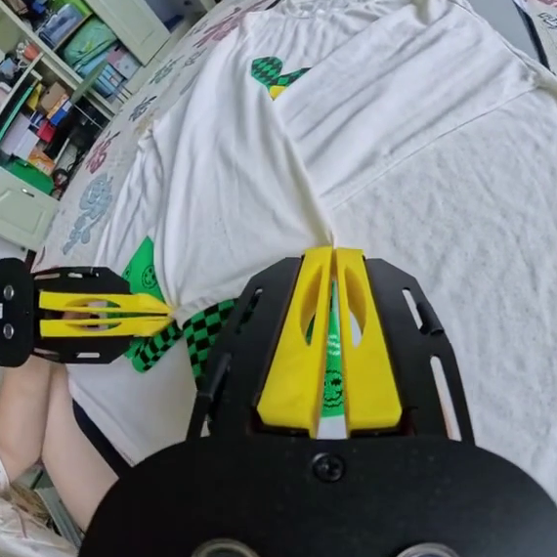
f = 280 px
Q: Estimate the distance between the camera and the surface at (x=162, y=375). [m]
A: 0.315
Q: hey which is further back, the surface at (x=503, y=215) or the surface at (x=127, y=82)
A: surface at (x=127, y=82)
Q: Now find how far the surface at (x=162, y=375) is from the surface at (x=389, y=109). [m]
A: 0.407
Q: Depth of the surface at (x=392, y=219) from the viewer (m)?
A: 0.236
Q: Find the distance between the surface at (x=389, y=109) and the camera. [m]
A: 0.257
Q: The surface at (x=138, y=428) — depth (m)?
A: 0.321
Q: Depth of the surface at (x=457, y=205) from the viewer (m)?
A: 0.209
